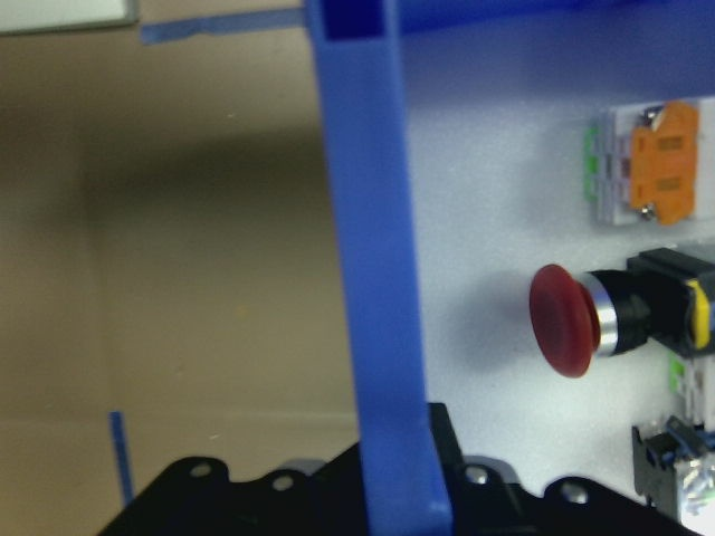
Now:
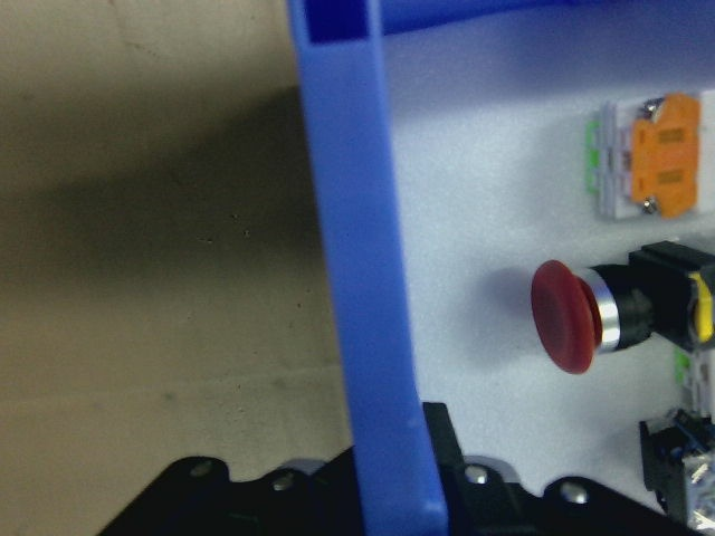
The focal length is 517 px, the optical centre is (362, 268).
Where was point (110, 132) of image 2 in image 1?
out of view
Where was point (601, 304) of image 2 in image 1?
moved
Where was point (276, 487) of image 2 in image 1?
on the gripper
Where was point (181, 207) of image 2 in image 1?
out of view
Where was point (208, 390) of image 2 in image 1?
out of view
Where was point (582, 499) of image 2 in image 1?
on the gripper
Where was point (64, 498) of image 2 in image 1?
hidden
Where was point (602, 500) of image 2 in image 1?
on the gripper
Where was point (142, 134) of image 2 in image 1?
out of view
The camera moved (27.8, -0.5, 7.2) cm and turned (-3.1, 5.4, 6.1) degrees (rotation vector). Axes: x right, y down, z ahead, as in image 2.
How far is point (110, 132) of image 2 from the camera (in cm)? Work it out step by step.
Match in image 1: out of view, so can't triangulate
Depth by eye: about 22.6 cm
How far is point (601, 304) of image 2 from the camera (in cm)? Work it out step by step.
Match in image 1: it moved, so can't triangulate
Depth by eye: about 19.7 cm
